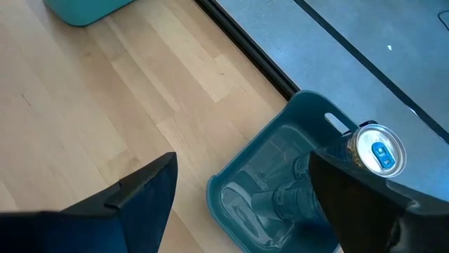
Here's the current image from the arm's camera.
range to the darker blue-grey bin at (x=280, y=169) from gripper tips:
24.0 cm
